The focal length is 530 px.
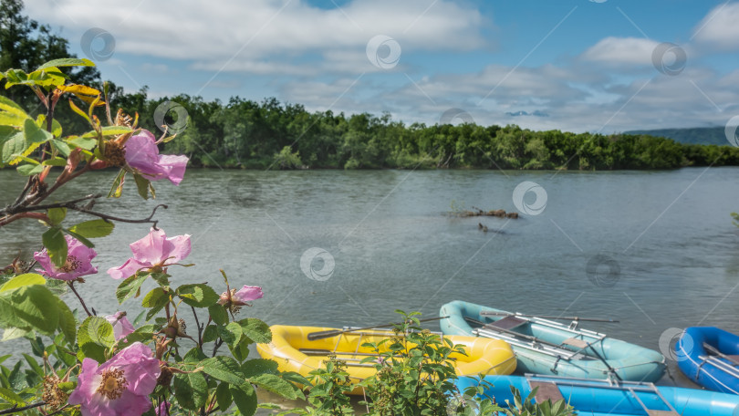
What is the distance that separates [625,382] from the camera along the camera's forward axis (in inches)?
196

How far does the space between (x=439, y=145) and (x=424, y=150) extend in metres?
1.58

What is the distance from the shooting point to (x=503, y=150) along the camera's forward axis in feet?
171

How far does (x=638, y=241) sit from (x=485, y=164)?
120 feet

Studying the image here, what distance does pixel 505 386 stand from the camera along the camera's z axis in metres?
4.83

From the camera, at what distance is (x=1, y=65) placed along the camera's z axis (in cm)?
3100

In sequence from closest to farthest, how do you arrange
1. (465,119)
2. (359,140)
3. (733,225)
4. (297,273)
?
1. (297,273)
2. (465,119)
3. (733,225)
4. (359,140)

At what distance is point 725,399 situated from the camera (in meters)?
4.57

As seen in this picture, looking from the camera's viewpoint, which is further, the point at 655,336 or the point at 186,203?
the point at 186,203

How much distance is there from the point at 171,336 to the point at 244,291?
0.15m

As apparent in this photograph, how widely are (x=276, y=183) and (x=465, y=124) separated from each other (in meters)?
36.0

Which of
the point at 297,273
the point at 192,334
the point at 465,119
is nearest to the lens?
the point at 192,334

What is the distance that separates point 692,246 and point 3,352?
708 inches

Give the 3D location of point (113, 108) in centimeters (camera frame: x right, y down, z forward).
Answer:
(-1858, -725, 3822)

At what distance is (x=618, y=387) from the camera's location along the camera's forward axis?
4867mm

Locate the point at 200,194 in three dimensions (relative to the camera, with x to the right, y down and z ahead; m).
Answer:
(-7.98, -0.62, 24.83)

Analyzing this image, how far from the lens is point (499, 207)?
74.3 feet

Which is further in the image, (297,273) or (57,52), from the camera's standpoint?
(57,52)

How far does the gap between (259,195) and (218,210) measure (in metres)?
5.30

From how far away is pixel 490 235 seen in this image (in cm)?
1688

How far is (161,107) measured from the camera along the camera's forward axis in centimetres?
3481

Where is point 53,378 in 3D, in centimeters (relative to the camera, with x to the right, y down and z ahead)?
(-49, 26, 81)
